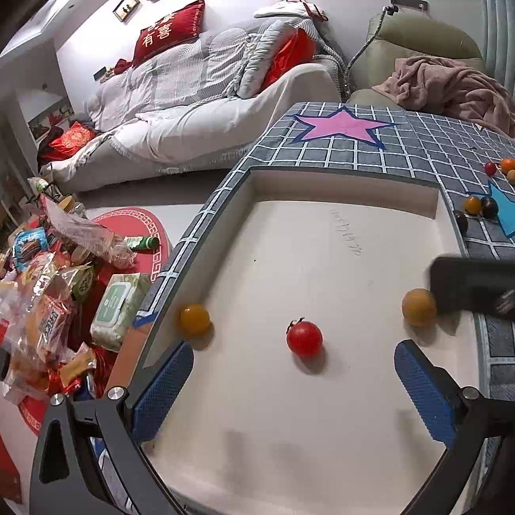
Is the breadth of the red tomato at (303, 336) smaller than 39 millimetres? yes
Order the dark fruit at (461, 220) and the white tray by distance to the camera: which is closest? the white tray
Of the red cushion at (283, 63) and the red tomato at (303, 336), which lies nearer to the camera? the red tomato
